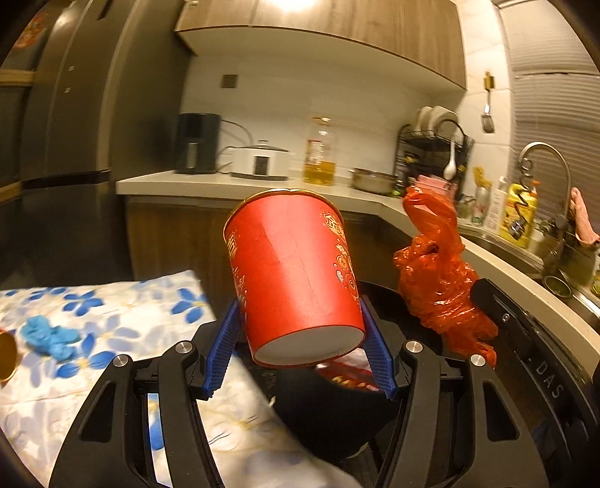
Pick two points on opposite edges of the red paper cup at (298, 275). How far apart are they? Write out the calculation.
Physical size ≈ 5.6 cm
Edge pixels: (235, 290), (351, 264)
Size in pixels = √((351 − 235)² + (290 − 264)²) = 119 px
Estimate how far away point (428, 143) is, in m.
1.022
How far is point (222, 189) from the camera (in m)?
0.716
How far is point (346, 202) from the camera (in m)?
0.769
